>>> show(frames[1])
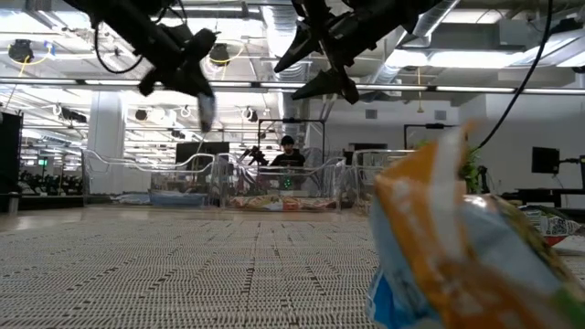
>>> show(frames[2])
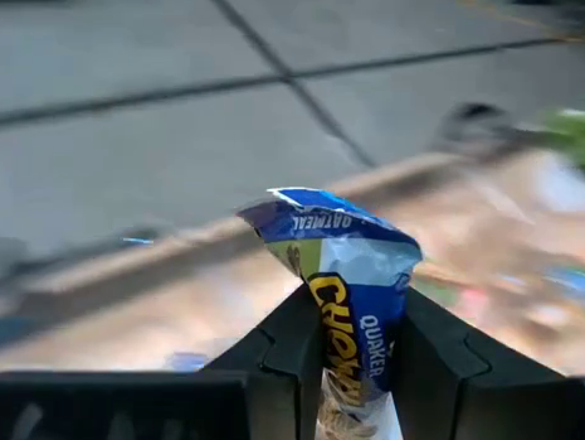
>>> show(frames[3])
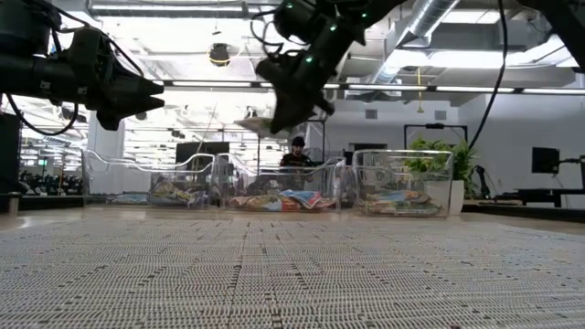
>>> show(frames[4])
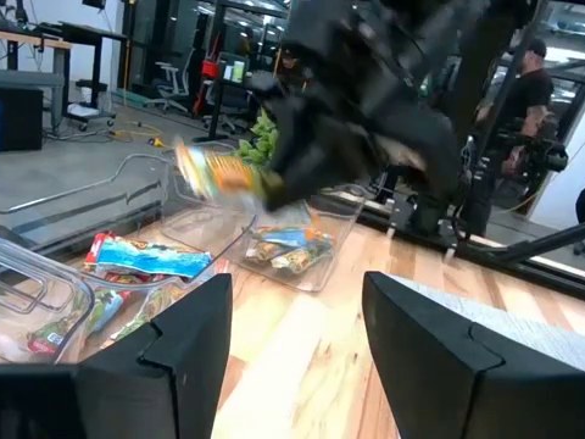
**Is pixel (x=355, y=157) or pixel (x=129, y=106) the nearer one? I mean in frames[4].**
pixel (x=355, y=157)

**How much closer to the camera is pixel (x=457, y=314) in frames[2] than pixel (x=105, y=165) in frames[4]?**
311.5 cm

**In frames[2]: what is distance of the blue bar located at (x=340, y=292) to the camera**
7.5 cm

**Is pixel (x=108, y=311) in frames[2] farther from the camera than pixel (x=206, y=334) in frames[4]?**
yep

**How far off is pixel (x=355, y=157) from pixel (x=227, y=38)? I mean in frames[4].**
497.5 cm

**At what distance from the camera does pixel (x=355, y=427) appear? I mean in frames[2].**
8.5 cm

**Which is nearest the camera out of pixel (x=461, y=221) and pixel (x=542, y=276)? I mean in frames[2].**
pixel (x=542, y=276)

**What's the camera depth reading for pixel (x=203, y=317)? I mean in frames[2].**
33.4 cm

